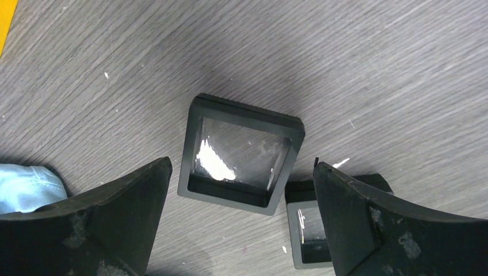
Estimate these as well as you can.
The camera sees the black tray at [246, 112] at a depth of 15 cm.
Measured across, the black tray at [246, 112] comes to 7 cm.
